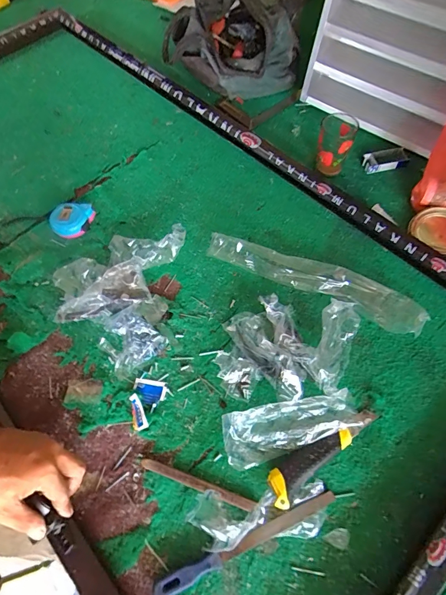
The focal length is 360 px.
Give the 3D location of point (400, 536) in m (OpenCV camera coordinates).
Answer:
(0.211, 0.284, 0.432)

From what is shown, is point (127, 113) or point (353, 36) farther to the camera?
point (127, 113)

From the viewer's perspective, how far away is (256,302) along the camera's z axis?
57.9 centimetres

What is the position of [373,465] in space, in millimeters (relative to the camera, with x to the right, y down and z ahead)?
(194, 217, 470)

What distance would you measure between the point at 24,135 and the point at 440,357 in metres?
0.92

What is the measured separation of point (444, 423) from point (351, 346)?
15.3 cm

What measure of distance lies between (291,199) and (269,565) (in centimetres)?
56.1

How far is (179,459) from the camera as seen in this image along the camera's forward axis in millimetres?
485

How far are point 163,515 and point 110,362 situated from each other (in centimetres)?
21.9

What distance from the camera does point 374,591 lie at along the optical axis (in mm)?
407

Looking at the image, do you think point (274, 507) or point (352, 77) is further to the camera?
point (352, 77)

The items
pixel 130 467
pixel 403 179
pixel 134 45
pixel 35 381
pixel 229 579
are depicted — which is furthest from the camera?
pixel 134 45

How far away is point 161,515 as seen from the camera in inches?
17.88

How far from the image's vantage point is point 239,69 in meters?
0.75

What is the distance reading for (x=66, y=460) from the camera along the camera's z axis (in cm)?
41.4

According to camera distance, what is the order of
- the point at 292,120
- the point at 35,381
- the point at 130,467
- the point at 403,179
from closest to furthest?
1. the point at 130,467
2. the point at 35,381
3. the point at 403,179
4. the point at 292,120

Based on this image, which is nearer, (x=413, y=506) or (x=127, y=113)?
(x=413, y=506)

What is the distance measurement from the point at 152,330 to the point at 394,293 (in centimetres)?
38.3

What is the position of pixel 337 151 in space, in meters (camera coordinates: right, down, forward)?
(0.204, -0.261, 0.649)

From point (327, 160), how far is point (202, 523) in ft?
2.02

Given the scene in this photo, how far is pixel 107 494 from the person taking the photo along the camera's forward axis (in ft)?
1.54

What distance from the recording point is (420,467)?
0.47m

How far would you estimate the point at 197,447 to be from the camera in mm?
490
